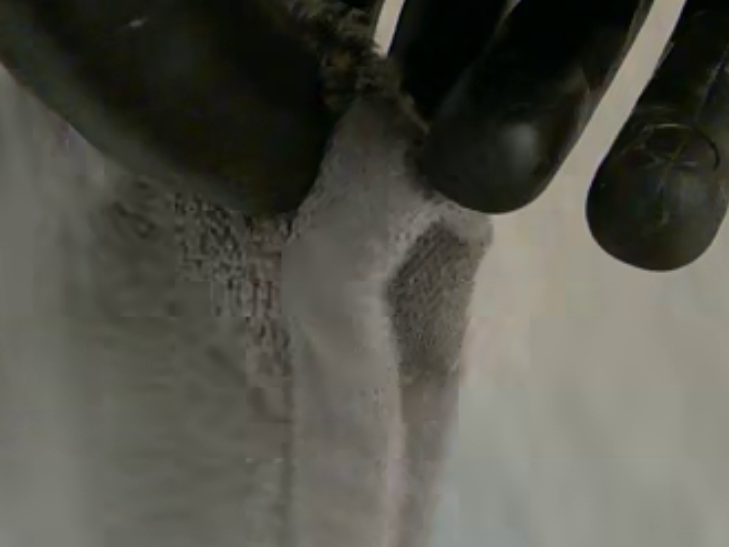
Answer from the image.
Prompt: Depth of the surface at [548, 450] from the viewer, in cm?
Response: I'd say 63.9 centimeters.

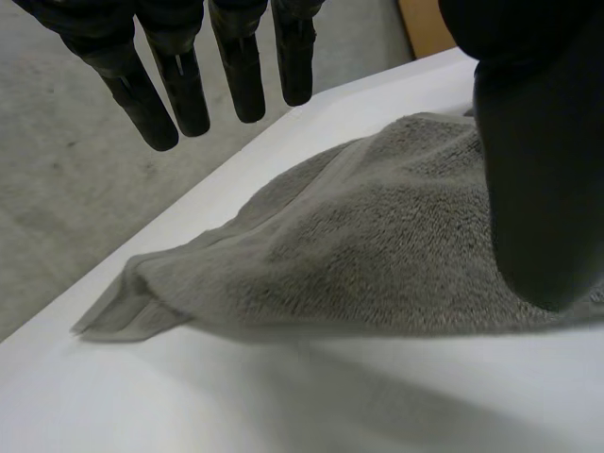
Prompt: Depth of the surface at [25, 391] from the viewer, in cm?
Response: I'd say 35.3 centimeters.

